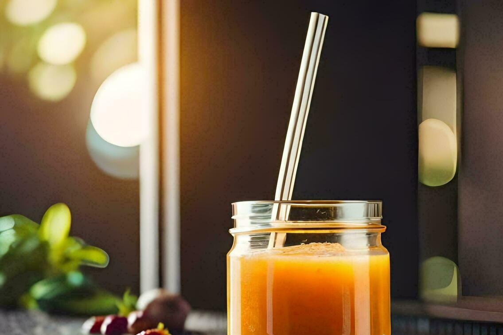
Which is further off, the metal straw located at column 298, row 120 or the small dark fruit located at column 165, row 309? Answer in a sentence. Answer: Between the metal straw located at column 298, row 120 and the small dark fruit located at column 165, row 309, the object deeper in the scene is the small dark fruit.
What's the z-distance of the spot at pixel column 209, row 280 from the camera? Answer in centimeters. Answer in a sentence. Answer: Measured from the camera, the spot at pixel column 209, row 280 is 125.7 centimeters away.
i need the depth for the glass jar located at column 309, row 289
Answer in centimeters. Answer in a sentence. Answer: The glass jar located at column 309, row 289 appears at a camera distance of 59.7 centimeters.
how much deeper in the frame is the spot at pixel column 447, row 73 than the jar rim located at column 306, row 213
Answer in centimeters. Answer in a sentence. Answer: From the viewpoint, the spot at pixel column 447, row 73 is farther than the jar rim located at column 306, row 213 by approximately 39.5 centimeters.
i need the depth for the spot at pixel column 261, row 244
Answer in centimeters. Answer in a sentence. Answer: The distance between the camera and the spot at pixel column 261, row 244 comes out to 62.4 centimeters.
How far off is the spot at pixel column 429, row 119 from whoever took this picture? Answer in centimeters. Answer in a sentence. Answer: Measured from the camera, the spot at pixel column 429, row 119 is 102.8 centimeters away.
